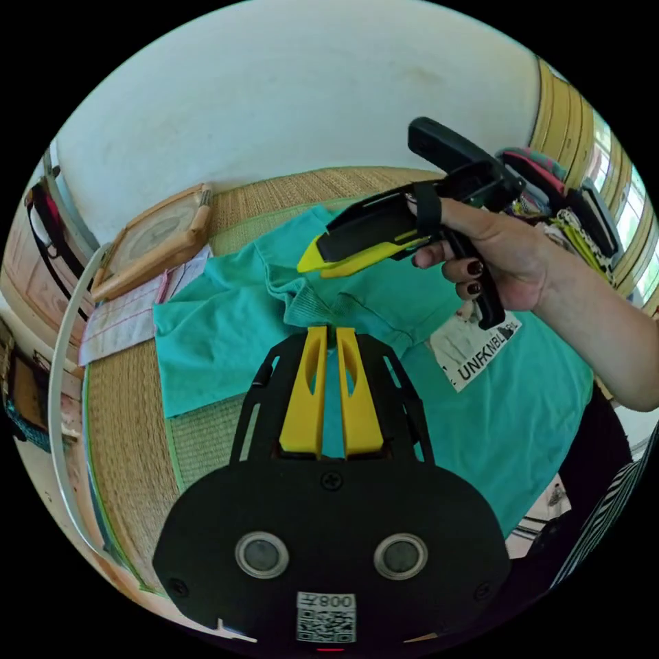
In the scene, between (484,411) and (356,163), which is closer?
(484,411)

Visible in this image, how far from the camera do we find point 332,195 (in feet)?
2.098

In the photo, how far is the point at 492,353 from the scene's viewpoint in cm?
33.0

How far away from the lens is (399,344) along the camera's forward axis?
1.034 feet

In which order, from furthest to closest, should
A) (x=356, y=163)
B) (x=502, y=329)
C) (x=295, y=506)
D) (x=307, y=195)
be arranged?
(x=356, y=163)
(x=307, y=195)
(x=502, y=329)
(x=295, y=506)

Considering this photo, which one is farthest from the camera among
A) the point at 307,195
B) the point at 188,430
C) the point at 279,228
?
the point at 307,195

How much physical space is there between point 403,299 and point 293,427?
347 mm

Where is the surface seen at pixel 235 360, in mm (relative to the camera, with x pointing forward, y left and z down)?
(294, 159, 39)

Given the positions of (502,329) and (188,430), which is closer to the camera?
(188,430)

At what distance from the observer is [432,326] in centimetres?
34.3

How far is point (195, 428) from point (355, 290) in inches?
15.04

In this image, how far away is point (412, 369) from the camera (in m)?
0.313

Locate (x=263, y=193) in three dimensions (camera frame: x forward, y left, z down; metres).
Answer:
(0.641, 0.284, -0.592)

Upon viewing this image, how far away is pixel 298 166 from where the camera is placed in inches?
30.46

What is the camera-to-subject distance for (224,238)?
48.9 cm

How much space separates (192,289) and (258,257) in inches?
6.80

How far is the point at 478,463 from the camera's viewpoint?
9.02 inches

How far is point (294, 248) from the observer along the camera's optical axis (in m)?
0.441

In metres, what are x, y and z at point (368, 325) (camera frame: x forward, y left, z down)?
(0.341, -0.064, -0.020)

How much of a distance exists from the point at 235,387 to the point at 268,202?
26.17 inches

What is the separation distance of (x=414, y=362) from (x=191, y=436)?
1.321 ft

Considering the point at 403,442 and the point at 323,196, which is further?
the point at 323,196
